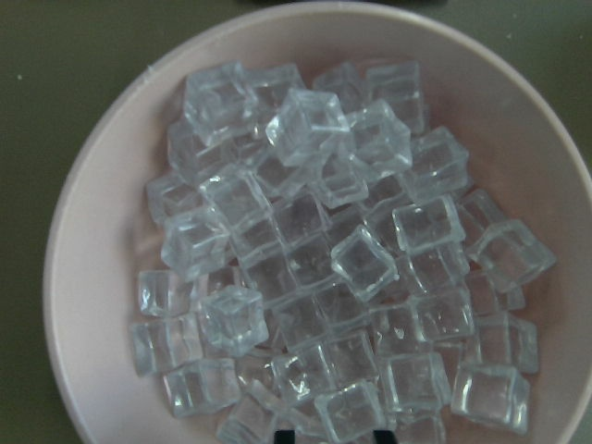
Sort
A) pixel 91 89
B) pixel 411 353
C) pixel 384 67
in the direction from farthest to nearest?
pixel 91 89 > pixel 411 353 > pixel 384 67

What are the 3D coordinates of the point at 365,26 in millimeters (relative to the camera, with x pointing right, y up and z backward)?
(24, 69, -152)

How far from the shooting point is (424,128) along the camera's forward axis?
178 millimetres

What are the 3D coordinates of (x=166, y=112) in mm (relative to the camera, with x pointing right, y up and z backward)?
(-51, 42, -167)

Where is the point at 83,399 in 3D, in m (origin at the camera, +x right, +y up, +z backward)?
(-0.077, -0.064, -0.153)

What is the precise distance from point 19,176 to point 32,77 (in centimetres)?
5.4

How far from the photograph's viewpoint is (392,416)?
18.8 centimetres

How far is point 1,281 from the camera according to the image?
0.752 ft

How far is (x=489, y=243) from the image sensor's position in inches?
7.22

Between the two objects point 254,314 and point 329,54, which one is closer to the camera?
point 329,54

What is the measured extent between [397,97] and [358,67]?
0.020 meters

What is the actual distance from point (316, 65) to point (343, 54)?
1.2cm

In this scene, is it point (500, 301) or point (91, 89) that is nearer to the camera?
point (500, 301)

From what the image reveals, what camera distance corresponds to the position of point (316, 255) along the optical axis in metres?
0.191

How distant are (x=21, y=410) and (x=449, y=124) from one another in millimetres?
265

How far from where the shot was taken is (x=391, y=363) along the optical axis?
186 mm

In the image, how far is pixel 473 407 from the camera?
178mm

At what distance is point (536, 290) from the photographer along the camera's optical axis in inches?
7.16

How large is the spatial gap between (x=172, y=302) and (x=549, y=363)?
16.1 centimetres

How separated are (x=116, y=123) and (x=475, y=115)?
138 millimetres

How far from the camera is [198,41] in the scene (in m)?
0.144

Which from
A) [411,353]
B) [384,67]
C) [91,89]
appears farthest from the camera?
[91,89]
